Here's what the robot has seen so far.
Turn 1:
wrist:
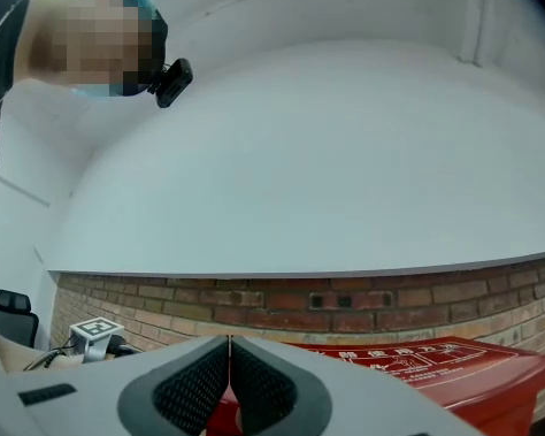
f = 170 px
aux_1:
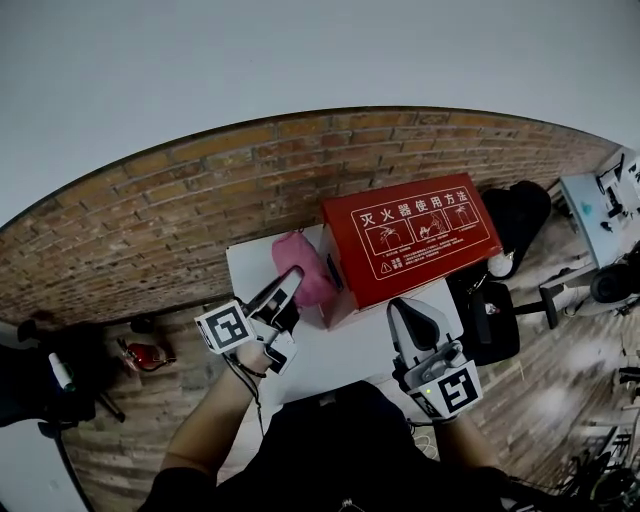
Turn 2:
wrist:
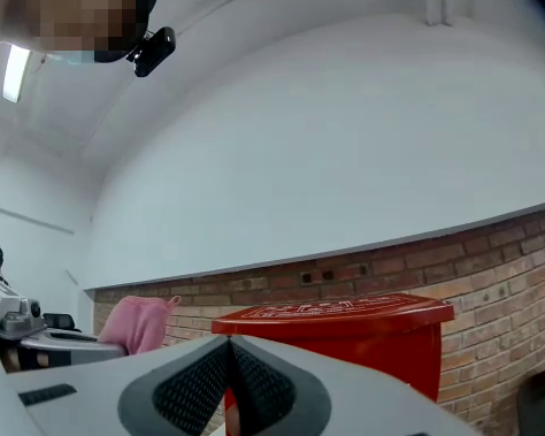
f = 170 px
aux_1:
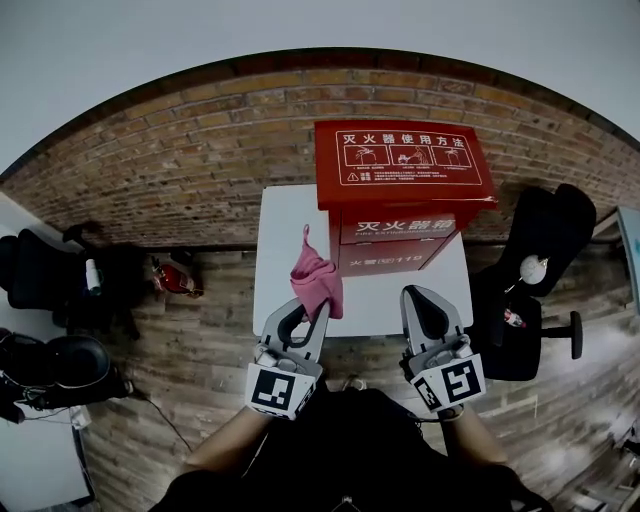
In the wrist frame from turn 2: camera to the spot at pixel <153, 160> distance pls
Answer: 1104 mm from the camera.
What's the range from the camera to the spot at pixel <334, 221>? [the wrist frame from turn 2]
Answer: Roughly 523 mm from the viewpoint.
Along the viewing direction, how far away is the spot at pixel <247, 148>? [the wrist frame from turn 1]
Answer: Around 572 mm.
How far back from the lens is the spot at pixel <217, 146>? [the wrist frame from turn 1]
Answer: It's roughly 618 mm from the lens.
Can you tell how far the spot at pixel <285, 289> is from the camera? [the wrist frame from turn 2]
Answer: Depth: 628 mm.
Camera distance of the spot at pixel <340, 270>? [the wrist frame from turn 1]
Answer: Roughly 348 mm from the viewpoint.
